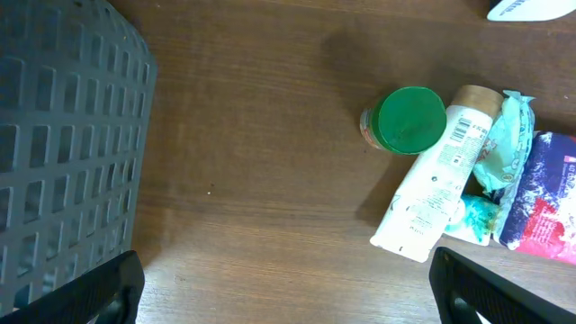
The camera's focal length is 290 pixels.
What distance along the pointing axis separates the jaws from the grey basket at [62, 135] in millimeters? A rough figure will do.
124
Give the horizontal offset in the image from the fingertips to the grey basket at [62, 135]. (Unit: millimeters) A rough figure will do.
163 to the left
